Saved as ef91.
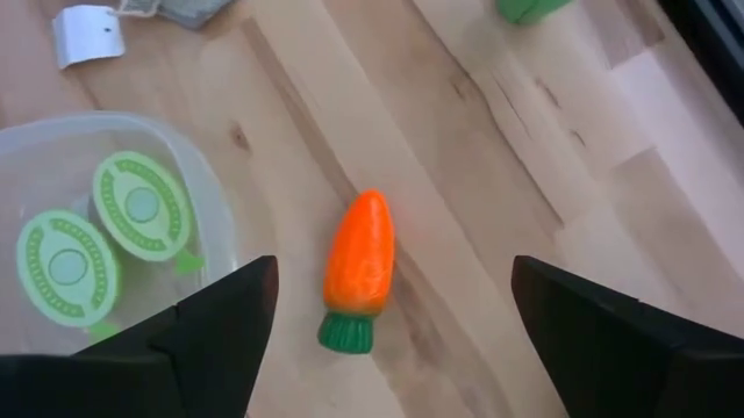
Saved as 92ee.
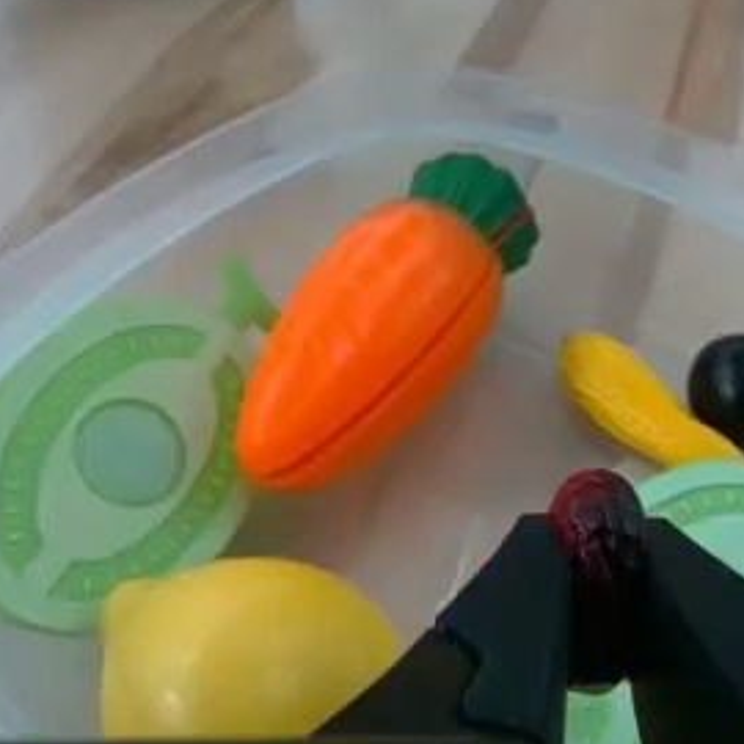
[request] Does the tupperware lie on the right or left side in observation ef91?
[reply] left
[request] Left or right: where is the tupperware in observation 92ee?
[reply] right
